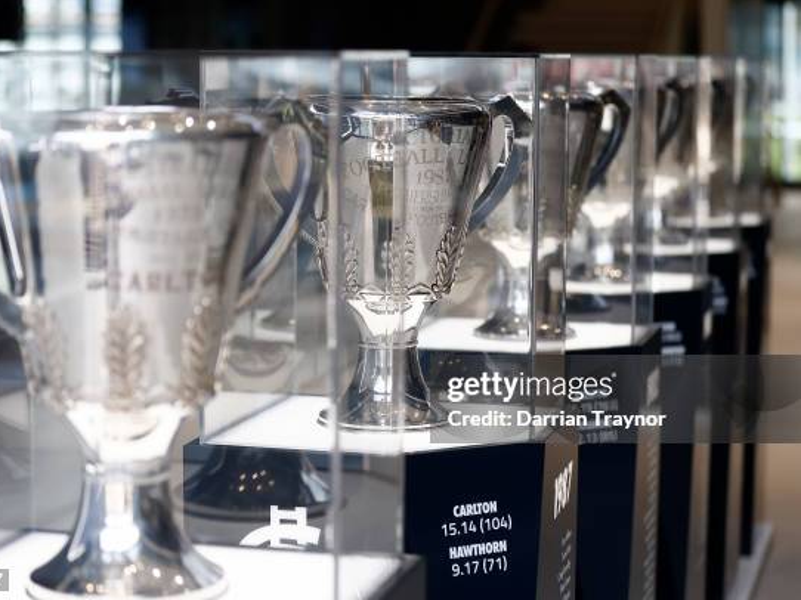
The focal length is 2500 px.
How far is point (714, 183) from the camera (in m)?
5.089
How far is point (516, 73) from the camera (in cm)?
314.5
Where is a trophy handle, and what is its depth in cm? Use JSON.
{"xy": [275, 185], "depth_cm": 244.8}
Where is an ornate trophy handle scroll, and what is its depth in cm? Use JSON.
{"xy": [512, 158], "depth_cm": 318.9}
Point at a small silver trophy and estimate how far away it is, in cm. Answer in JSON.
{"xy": [405, 235], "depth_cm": 285.9}
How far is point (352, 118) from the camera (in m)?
2.719
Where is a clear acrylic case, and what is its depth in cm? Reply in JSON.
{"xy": [611, 216], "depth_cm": 399.2}
